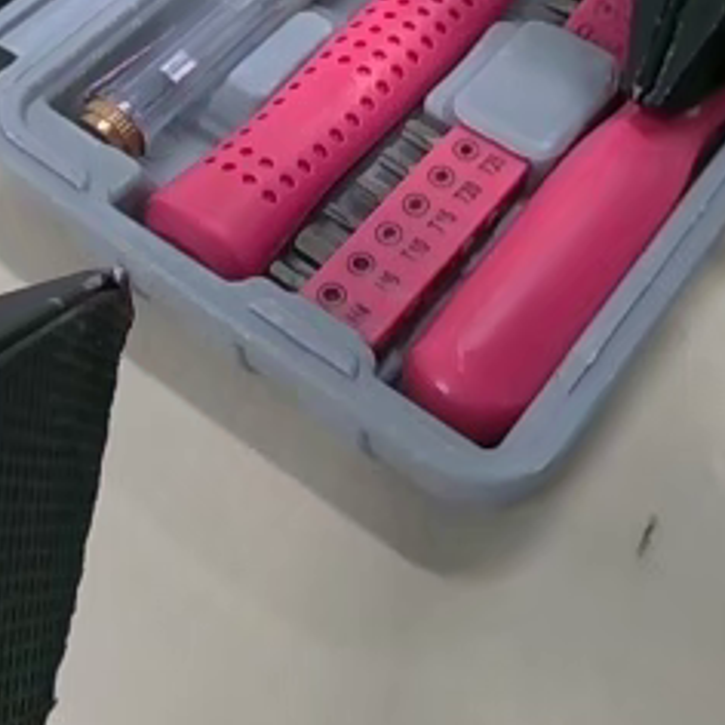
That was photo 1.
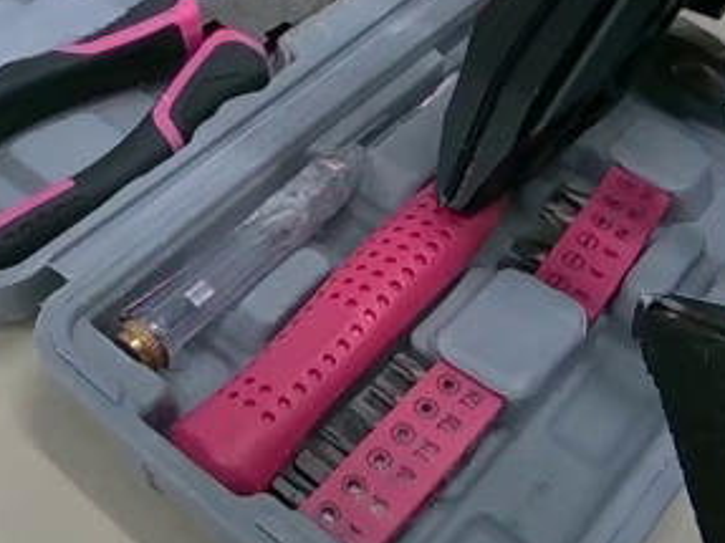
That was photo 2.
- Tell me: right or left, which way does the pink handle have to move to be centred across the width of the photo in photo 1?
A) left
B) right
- A) left
